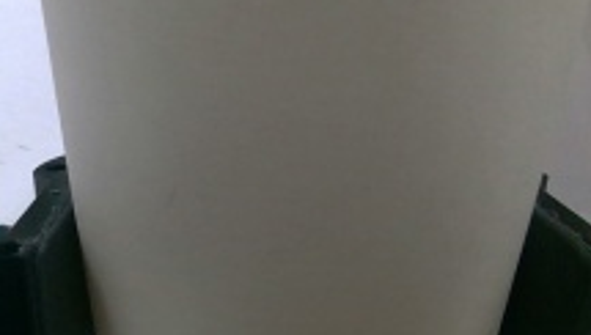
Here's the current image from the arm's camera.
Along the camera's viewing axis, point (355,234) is 0.063 metres out.
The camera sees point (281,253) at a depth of 0.064 metres.
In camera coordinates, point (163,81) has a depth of 0.057 metres.
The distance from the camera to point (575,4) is 0.064 metres.
